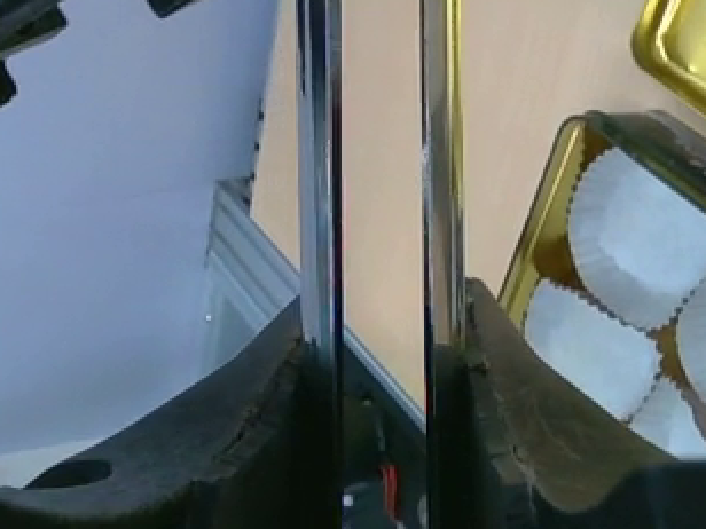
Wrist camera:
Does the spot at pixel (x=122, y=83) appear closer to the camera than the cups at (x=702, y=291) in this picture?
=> No
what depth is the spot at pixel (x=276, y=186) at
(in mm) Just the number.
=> 747
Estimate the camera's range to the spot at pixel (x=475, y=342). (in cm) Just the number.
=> 11
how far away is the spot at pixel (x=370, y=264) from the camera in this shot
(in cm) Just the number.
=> 64
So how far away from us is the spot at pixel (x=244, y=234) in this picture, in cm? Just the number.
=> 81
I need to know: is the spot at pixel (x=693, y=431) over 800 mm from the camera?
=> No
